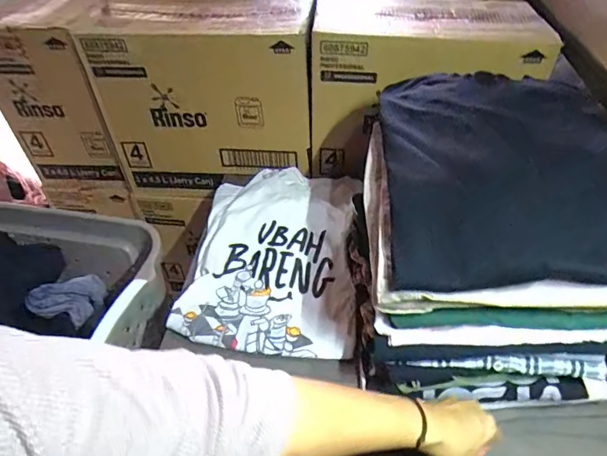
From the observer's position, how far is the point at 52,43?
0.787 metres

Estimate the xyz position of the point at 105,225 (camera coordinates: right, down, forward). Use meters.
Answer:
(-0.358, -0.005, 0.828)

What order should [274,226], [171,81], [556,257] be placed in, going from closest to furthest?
[556,257] → [274,226] → [171,81]

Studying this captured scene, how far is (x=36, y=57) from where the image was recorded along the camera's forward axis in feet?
2.630

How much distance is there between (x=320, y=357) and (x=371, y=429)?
0.238 metres

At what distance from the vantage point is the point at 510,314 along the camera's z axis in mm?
437

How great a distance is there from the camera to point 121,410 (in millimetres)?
239

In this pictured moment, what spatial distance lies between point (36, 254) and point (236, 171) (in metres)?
0.413

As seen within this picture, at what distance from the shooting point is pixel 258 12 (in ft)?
2.601

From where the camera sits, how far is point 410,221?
0.453 metres

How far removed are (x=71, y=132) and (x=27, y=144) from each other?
10.5 cm

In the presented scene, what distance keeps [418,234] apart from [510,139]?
0.163 metres

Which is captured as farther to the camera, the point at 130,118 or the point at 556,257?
the point at 130,118

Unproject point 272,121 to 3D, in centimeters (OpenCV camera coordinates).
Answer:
(-6.7, -23.3, 98.1)

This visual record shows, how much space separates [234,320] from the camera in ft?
2.106

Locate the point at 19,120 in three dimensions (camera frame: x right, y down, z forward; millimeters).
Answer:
(-564, -213, 918)

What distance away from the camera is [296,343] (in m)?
0.609

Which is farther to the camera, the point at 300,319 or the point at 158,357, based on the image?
the point at 300,319

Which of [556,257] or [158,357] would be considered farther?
[556,257]

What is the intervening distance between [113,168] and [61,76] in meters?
0.219

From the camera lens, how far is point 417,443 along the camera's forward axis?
1.298 ft

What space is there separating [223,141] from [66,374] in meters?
0.883

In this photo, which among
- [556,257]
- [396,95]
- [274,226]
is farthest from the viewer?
[274,226]
